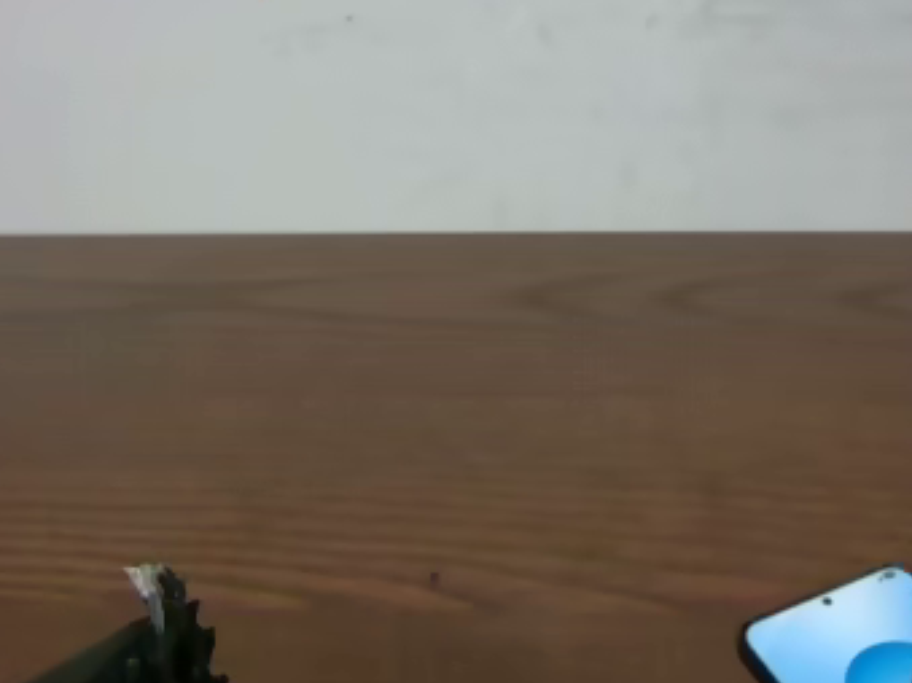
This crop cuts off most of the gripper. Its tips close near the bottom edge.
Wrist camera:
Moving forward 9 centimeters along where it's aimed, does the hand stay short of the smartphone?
yes
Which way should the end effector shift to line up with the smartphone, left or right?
right
